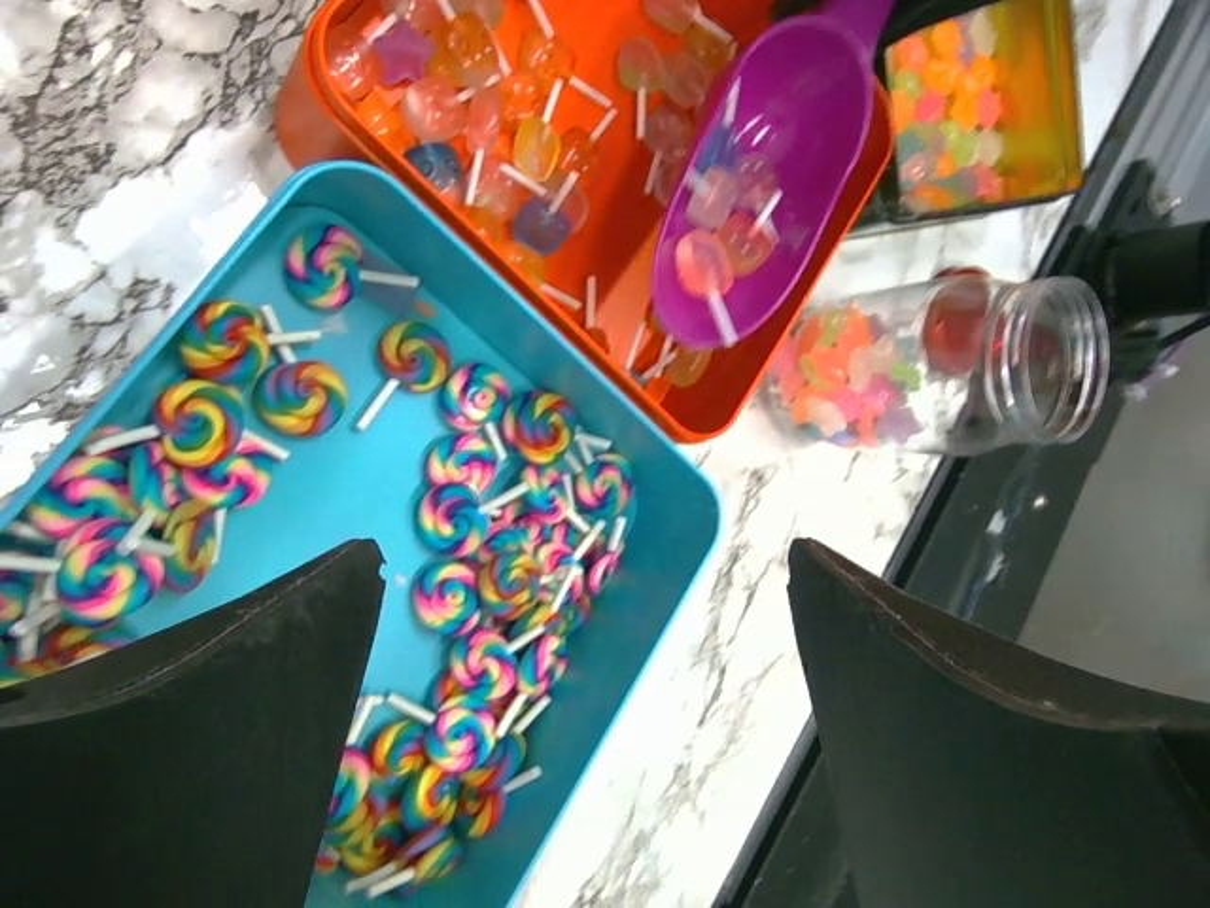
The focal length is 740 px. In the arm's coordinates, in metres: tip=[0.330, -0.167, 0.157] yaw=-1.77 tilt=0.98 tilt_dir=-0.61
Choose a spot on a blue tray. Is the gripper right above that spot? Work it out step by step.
Blue tray: at (346, 483)
Going straight down, the gripper lands at: (397, 512)
Error right in the picture ≈ -0.017 m
Error up in the picture ≈ 0.011 m
Picture right, in the arm's axes = (cos(yaw), sin(yaw)) = (cos(-1.77), sin(-1.77)) = (-0.198, -0.980)
Picture up, in the arm's axes = (-sin(yaw), cos(yaw)) = (0.980, -0.198)
Move = error right × picture right + error up × picture up = -0.017 × (-0.198, -0.980) + 0.011 × (0.980, -0.198) = (0.014, 0.014) m
New position = tip + move = (0.330, -0.167) + (0.014, 0.014) = (0.344, -0.153) m
Distance to move = √(0.014² + 0.014²) = 0.01980 m
Lined up (within 0.02 m)? 0.01980 < 0.02, so yes
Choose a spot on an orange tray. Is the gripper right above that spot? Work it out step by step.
Orange tray: at (316, 122)
Going straight down, the gripper lands at: (397, 512)
Error right in the picture ≈ -0.035 m
Error up in the picture ≈ 0.115 m
Picture right, in the arm's axes = (cos(yaw), sin(yaw)) = (cos(-1.77), sin(-1.77)) = (-0.198, -0.980)
Picture up, in the arm's axes = (-sin(yaw), cos(yaw)) = (0.980, -0.198)
Move = error right × picture right + error up × picture up = -0.035 × (-0.198, -0.980) + 0.115 × (0.980, -0.198) = (0.120, 0.012) m
New position = tip + move = (0.330, -0.167) + (0.120, 0.012) = (0.450, -0.155) m
Distance to move = √(0.120² + 0.012²) = 0.121 m
Lined up (within 0.02 m)? 0.121 ≥ 0.02, so no
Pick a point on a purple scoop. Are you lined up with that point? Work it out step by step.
Purple scoop: at (804, 76)
Going straight down, the gripper lands at: (397, 512)
Error right in the picture ≈ 0.127 m
Error up in the picture ≈ 0.156 m
Picture right, in the arm's axes = (cos(yaw), sin(yaw)) = (cos(-1.77), sin(-1.77)) = (-0.198, -0.980)
Picture up, in the arm's axes = (-sin(yaw), cos(yaw)) = (0.980, -0.198)
Move = error right × picture right + error up × picture up = 0.127 × (-0.198, -0.980) + 0.156 × (0.980, -0.198) = (0.128, -0.155) m
New position = tip + move = (0.330, -0.167) + (0.128, -0.155) = (0.458, -0.322) m
Distance to move = √(0.128² + (-0.155)²) = 0.201 m
Lined up (within 0.02 m)? 0.201 ≥ 0.02, so no
